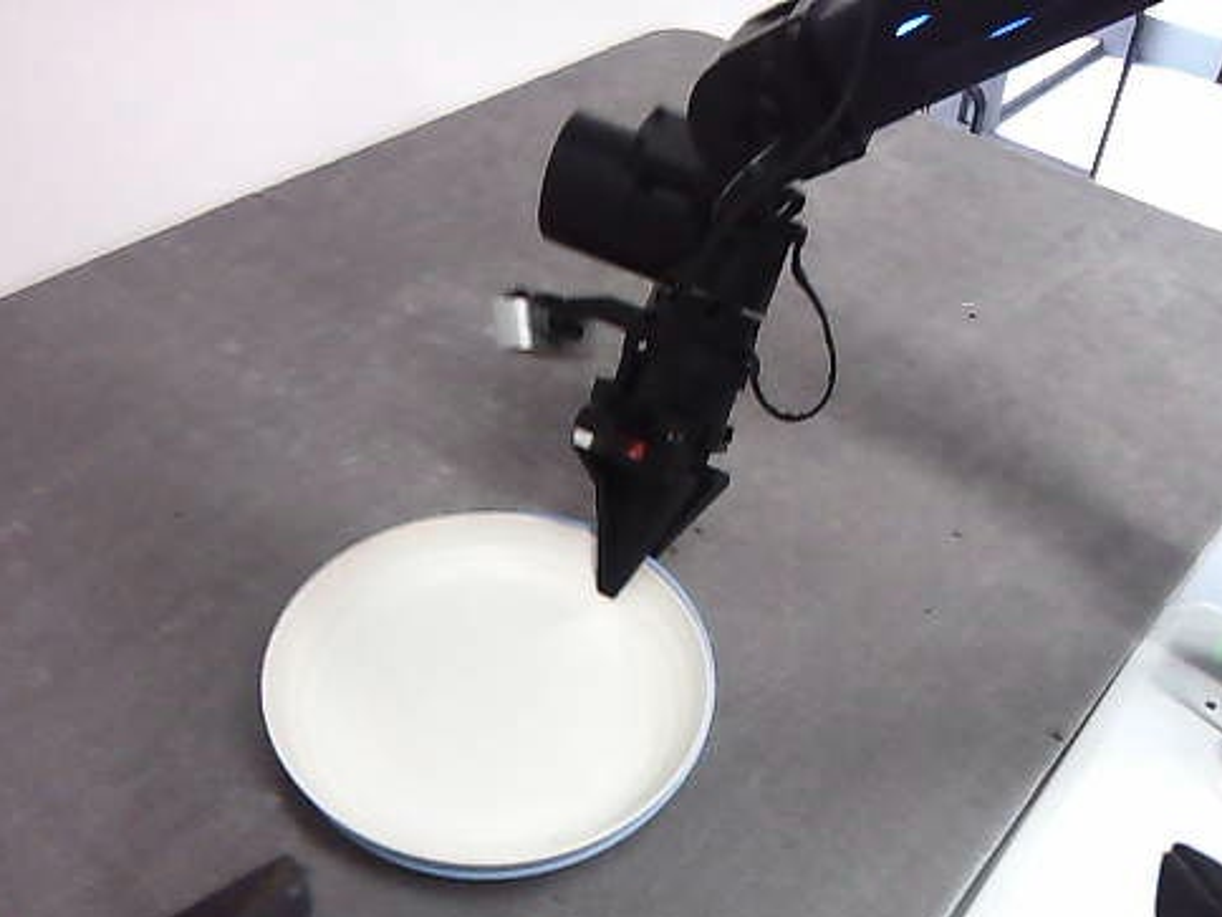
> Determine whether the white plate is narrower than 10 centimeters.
Nope.
